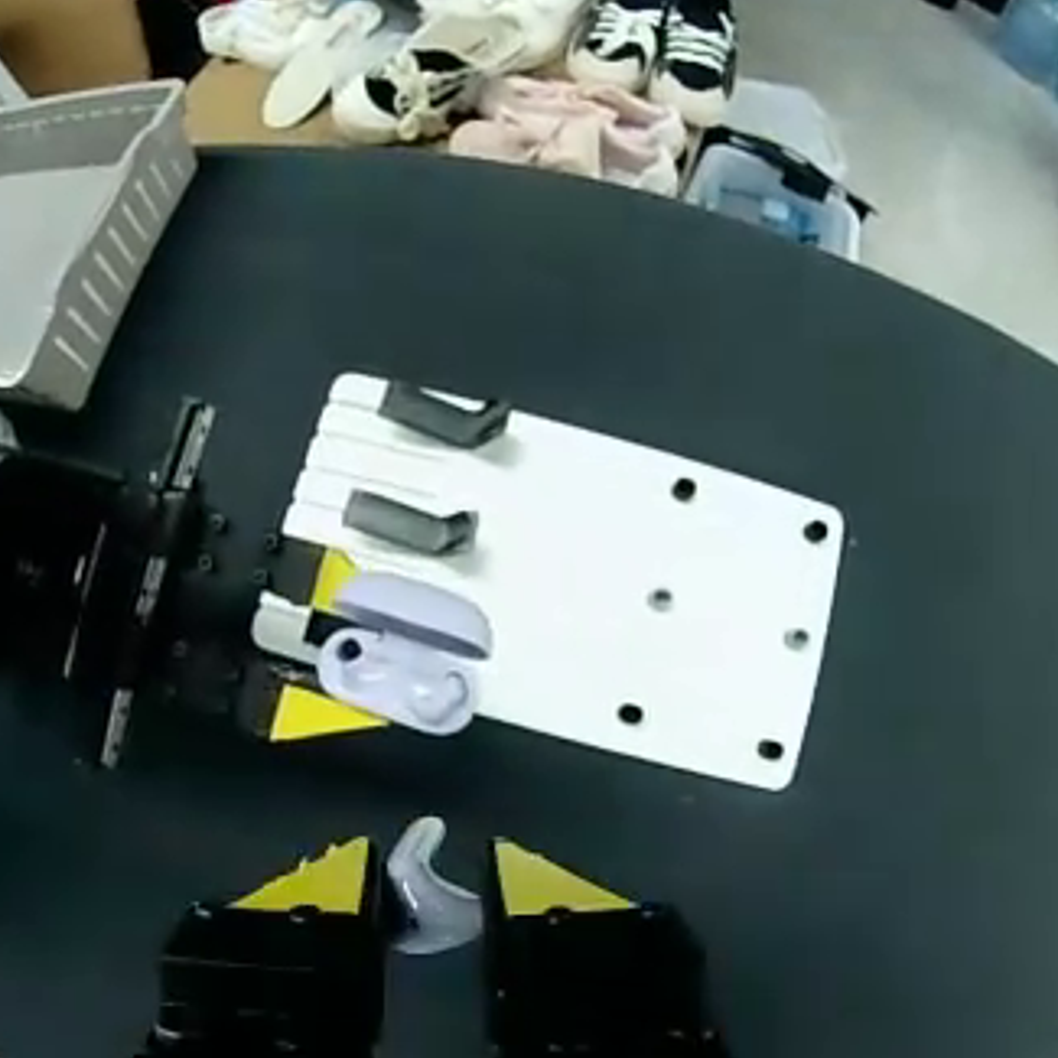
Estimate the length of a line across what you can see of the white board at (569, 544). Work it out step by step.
Real span ~ 15.6 cm
Edge pixels: (519, 723), (600, 438)
Apparent span = sqrt((600 - 519)**2 + (723 - 438)**2) = 296 px
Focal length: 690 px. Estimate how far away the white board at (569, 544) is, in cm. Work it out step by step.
Distance from the camera = focal length * real span / apparent span = 690 * 15.6 / 296 = 36.4 cm
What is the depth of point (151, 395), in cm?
39.6
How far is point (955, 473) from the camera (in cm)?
34.2
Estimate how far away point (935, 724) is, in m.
0.32
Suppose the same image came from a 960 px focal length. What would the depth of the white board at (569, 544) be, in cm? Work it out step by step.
Distance from the camera = focal length * real span / apparent span = 960 * 15.6 / 296 = 50.6 cm
